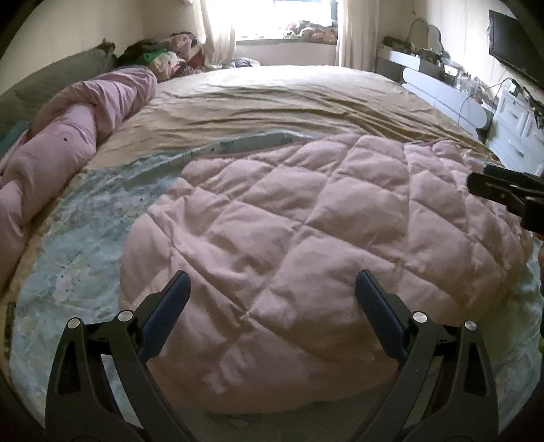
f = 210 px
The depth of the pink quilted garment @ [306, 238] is 6 in.
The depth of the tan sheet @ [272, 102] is 24 in.
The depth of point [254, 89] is 29 in.
